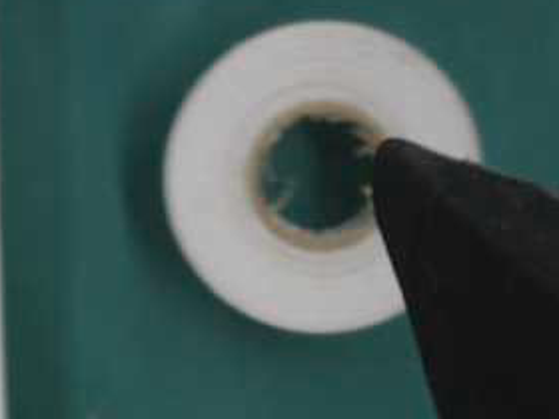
**Question:** Measure how far pixel 462,222 and pixel 132,282 are from each other.
A) 21.1 cm B) 38.1 cm
**Answer:** A

**Question:** Give an estimate of the distance between pixel 32,138 and pixel 116,160.
A) 2.3 cm B) 1.1 cm C) 0.5 cm
**Answer:** A

**Question:** From where this photo was taken, how far away is pixel 32,138?
A) 52.9 cm B) 20.6 cm C) 84.9 cm D) 33.0 cm
**Answer:** D

**Question:** Now determine: pixel 116,160 or pixel 462,222, which is farther from the camera?
A) pixel 116,160 B) pixel 462,222
**Answer:** A

**Question:** Estimate the camera's range to pixel 392,356.
A) 34.0 cm B) 16.8 cm
**Answer:** A

**Question:** Work out how far pixel 152,14 is from pixel 392,356.
A) 10.9 cm B) 7.3 cm
**Answer:** A

**Question:** From where this photo was taken, how far away is pixel 132,282?
A) 61.3 cm B) 33.5 cm
**Answer:** B

**Question:** Is the separation between pixel 210,348 and the camera under 50 cm?
A) Yes B) No
**Answer:** A

